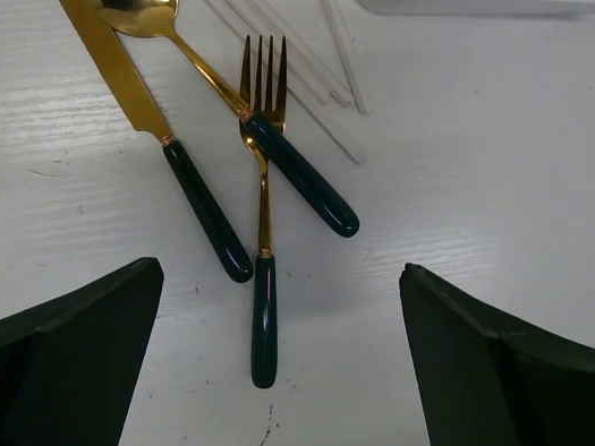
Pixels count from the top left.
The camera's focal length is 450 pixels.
The depth of the table at x=534, y=173 is 27.4 cm.
Along the camera's viewing axis, the gold fork at x=263, y=212 is 23.7 cm out.
Of the spoon at x=222, y=82 and pixel x=453, y=140, the one nearer the lens is the spoon at x=222, y=82.
The knife at x=154, y=133 has a depth from the camera of 21.5 cm.
Measured from the camera, pixel x=130, y=70 is 20.6 cm away.
